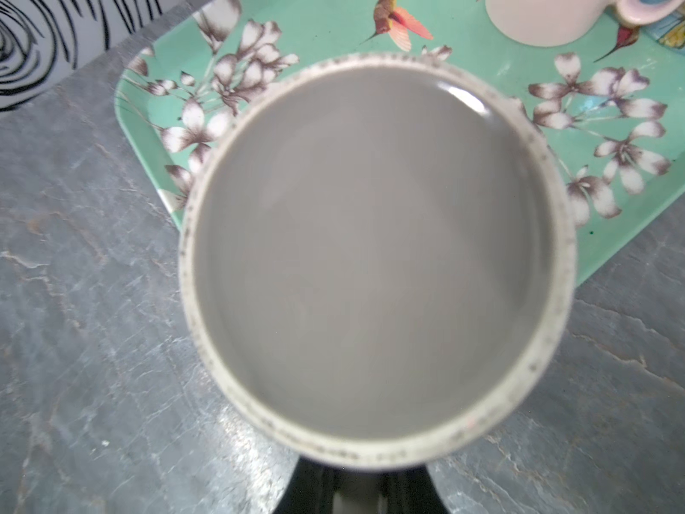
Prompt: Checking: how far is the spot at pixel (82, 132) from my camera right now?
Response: approx. 24.2 centimeters

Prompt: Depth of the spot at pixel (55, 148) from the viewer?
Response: approx. 24.2 centimeters

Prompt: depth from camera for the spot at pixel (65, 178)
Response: approx. 23.5 centimeters

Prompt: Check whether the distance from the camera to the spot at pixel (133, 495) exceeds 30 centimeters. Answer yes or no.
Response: no

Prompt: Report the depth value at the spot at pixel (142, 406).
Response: approx. 18.8 centimeters

